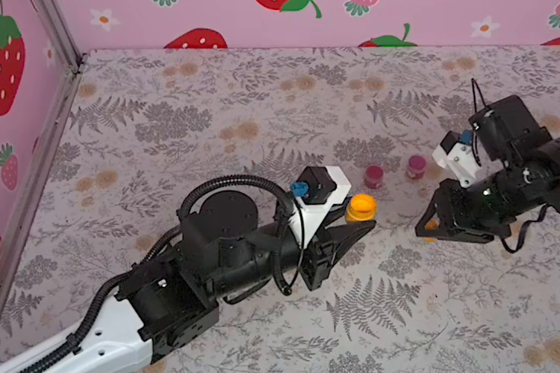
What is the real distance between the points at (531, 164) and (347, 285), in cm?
44.3
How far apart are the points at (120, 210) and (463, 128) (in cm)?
67.4
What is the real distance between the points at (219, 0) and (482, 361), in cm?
82.8
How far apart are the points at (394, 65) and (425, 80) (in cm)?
7.6
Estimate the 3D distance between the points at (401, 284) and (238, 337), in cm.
27.3
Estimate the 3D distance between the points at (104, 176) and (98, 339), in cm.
58.8
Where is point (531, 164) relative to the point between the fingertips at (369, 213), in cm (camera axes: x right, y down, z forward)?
15.6, -6.9, -9.8
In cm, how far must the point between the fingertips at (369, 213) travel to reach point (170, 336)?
26.4
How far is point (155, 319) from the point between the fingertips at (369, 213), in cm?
27.2
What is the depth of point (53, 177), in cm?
104.2
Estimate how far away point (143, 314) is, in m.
0.526
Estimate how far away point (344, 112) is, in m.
1.144
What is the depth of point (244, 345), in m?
0.850
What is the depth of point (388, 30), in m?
1.229
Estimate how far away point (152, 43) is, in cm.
124.5
